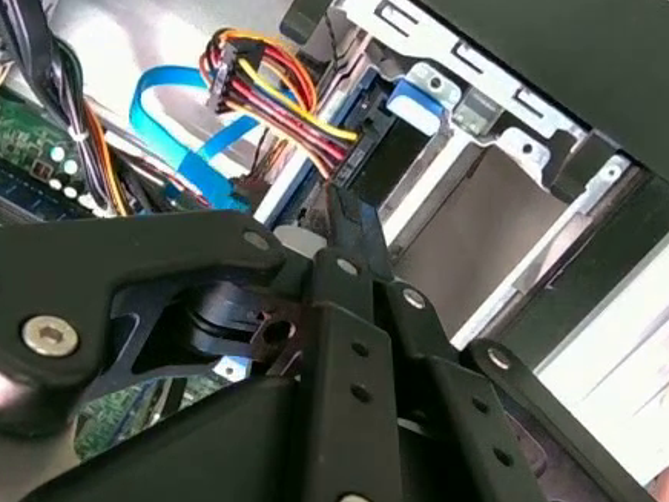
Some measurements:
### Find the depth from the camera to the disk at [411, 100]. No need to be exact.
From the lens, the disk at [411, 100] is about 18 centimetres away.

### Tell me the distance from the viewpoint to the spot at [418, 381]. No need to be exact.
Measured from the camera, the spot at [418, 381] is 11 centimetres away.

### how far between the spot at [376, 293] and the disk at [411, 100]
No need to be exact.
The segment joining the spot at [376, 293] and the disk at [411, 100] has a length of 7 centimetres.

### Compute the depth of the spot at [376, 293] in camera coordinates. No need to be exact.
The camera is separated from the spot at [376, 293] by 13 centimetres.

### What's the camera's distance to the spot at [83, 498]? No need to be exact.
From the lens, the spot at [83, 498] is about 6 centimetres away.

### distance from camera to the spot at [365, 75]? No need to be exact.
The distance between the lens and the spot at [365, 75] is 20 centimetres.

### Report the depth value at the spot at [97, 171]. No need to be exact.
Along the camera's viewing axis, the spot at [97, 171] is 28 centimetres out.

